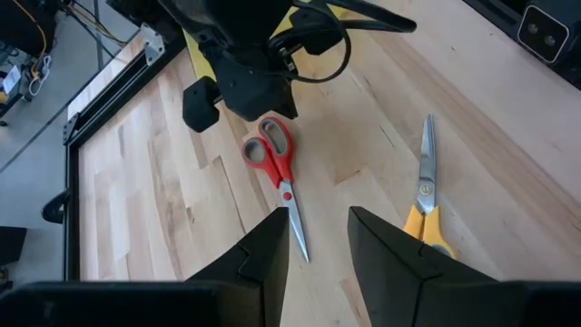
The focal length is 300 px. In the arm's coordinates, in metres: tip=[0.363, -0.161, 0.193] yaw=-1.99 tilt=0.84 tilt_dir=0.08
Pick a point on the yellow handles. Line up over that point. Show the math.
Yellow handles: pixel (425, 232)
Where the gripper would land: (407, 254)
Error right in the image ~ 0.019 m
Error up in the image ~ 0.018 m
Image right, in the arm's axes = (cos(yaw), sin(yaw)) = (cos(-1.99), sin(-1.99)) = (-0.407, -0.913)
Image up, in the arm's axes = (-sin(yaw), cos(yaw)) = (0.913, -0.407)
Move = error right * image right + error up * image up = 0.019 * (-0.407, -0.913) + 0.018 * (0.913, -0.407) = (0.009, -0.025) m
Target = tip + move = (0.363, -0.161) + (0.009, -0.025) = (0.372, -0.186) m
Distance to move = sqrt(0.009**2 + (-0.025)**2) = 0.027 m
Lined up before the move (within 0.02 m)? 0.027 >= 0.02, so no
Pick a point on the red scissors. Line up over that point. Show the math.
Red scissors: pixel (277, 159)
Where the gripper would land: (407, 254)
Error right in the image ~ -0.140 m
Error up in the image ~ 0.123 m
Image right, in the arm's axes = (cos(yaw), sin(yaw)) = (cos(-1.99), sin(-1.99)) = (-0.407, -0.913)
Image up, in the arm's axes = (-sin(yaw), cos(yaw)) = (0.913, -0.407)
Move = error right * image right + error up * image up = -0.140 * (-0.407, -0.913) + 0.123 * (0.913, -0.407) = (0.169, 0.078) m
Target = tip + move = (0.363, -0.161) + (0.169, 0.078) = (0.532, -0.083) m
Distance to move = sqrt(0.169**2 + 0.078**2) = 0.186 m
Lined up before the move (within 0.02 m)? 0.186 >= 0.02, so no
